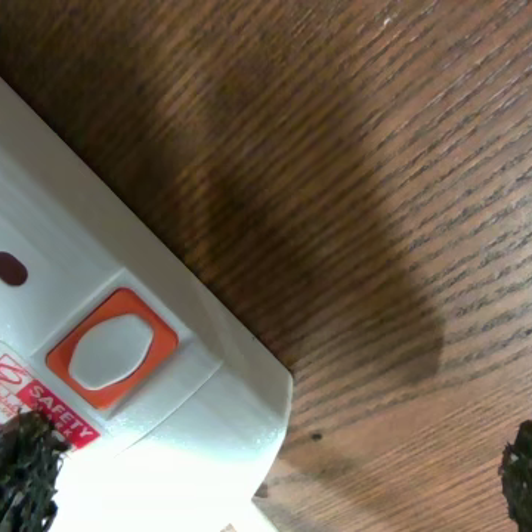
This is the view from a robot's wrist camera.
Query: Across and up/down, how far is the white adapter block @ (x=11, y=302) from where the TCP is pointing?
(a) 2 in to the left; 1 in down
(b) 2 in to the right; 1 in down
(c) 2 in to the left; 1 in up
(d) 2 in to the right; 1 in up
Result: c
Query: Would you say the orange-red switch @ (x=118, y=345) is left or right of the gripper?
(a) left
(b) right
Result: a
Query: Per the end effector's camera, does it need to go up or down to point at the orange-red switch @ (x=118, y=345)?
(a) up
(b) down
Result: a
